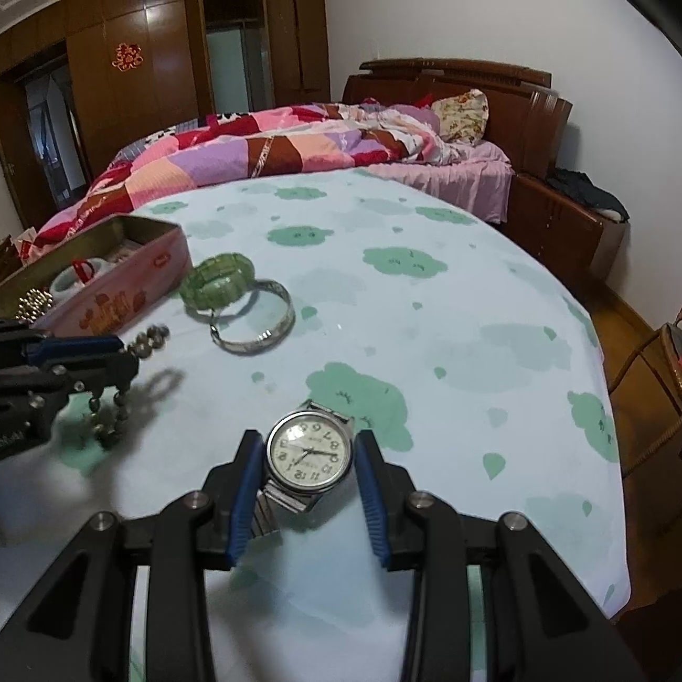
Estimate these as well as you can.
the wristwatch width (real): 3.3 centimetres
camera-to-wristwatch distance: 12.2 centimetres
